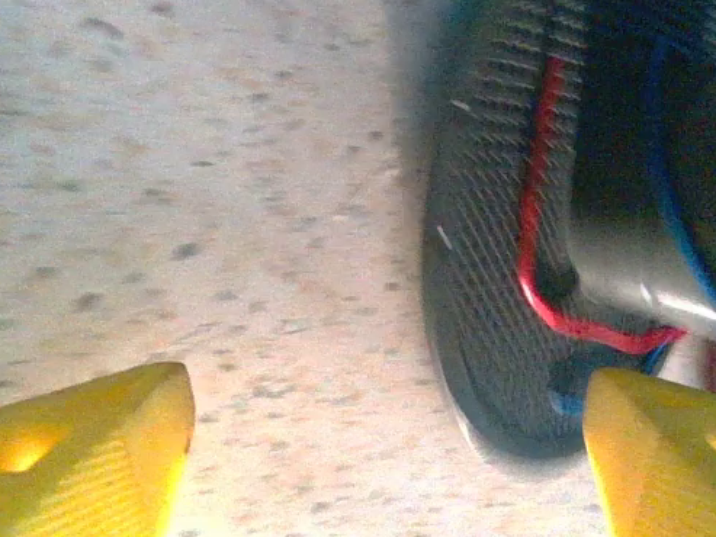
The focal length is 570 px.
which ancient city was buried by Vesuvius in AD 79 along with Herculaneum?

Pompeii

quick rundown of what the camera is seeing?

A close-up of a pale speckled surface, with a dark textured object on the right that has red and blue strips or wires on it. Two yellow pointed tips come in from the bottom corners. The image is grainy and a bit blurry.

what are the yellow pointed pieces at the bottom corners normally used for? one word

Gripping

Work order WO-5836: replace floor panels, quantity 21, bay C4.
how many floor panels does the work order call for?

The work order calls for 21 floor panels.

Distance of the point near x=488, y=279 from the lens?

about 15.0 centimetres

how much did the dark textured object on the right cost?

Can't tell from the photo.

